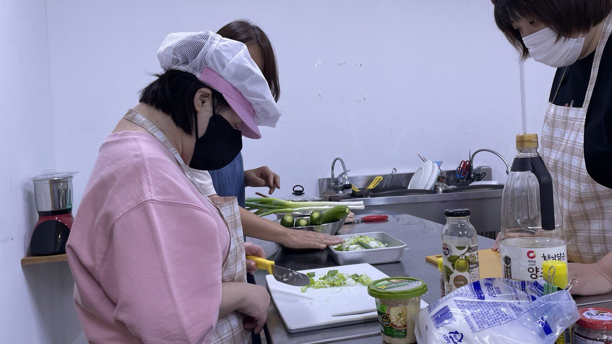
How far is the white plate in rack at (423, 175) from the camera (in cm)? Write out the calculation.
Edge pixels: (407, 188), (436, 163)
Physical size: about 29.4 cm
Size in the image = sqrt((436 - 407)^2 + (188 - 163)^2) = 38 px
Focal length: about 480 px
Depth = focal length * physical size / size in the image = 480 * 29.4 / 38 = 371.4 cm
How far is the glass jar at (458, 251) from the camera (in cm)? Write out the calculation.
Edge pixels: (458, 208), (461, 286)
Physical size: about 15.4 cm
Size in the image = sqrt((461 - 458)^2 + (286 - 208)^2) = 78 px
Depth = focal length * physical size / size in the image = 480 * 15.4 / 78 = 94.8 cm
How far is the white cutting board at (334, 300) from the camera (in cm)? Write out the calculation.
Edge pixels: (270, 293), (387, 276)
Physical size: about 27.9 cm
Size in the image = sqrt((387 - 270)^2 + (293 - 276)^2) = 118 px
Depth = focal length * physical size / size in the image = 480 * 27.9 / 118 = 113.5 cm
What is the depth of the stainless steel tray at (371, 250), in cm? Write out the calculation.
Edge pixels: (328, 248), (405, 248)
Physical size: about 24.3 cm
Size in the image = 405 - 328 = 77 px
Depth = focal length * physical size / size in the image = 480 * 24.3 / 77 = 151.5 cm
